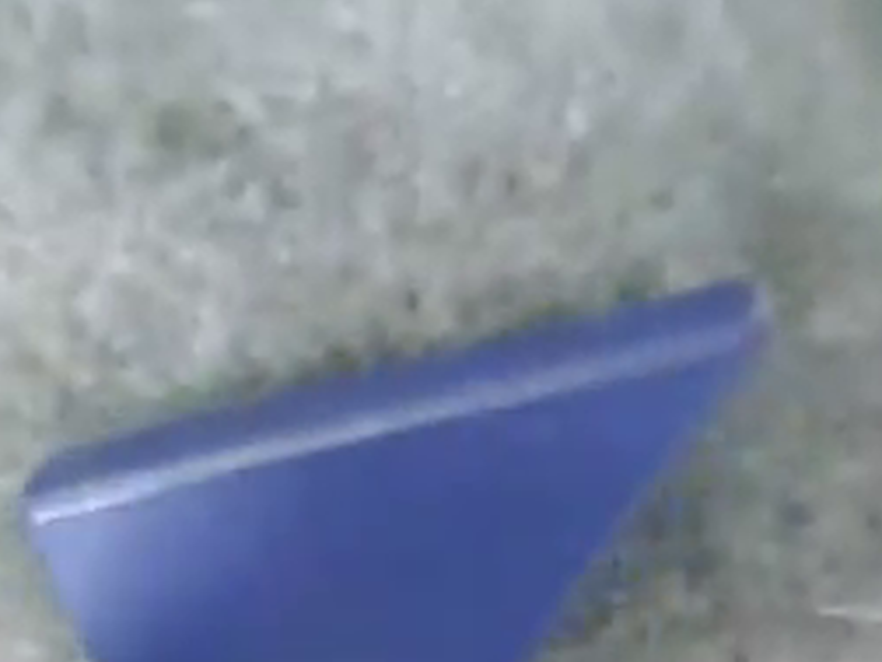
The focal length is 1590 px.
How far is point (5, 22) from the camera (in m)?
0.09
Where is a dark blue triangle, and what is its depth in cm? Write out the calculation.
Position in the image: (386, 558)
Edges: (196, 410), (528, 654)
Size in pixels = √((528 − 196)² + (654 − 410)²) = 412 px
Physical size ≈ 2.7 cm
Depth = focal length × physical size ÷ size in pixels = 1590 × 2.7 ÷ 412 = 10.4 cm
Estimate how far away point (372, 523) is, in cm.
9.8
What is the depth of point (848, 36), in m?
0.09
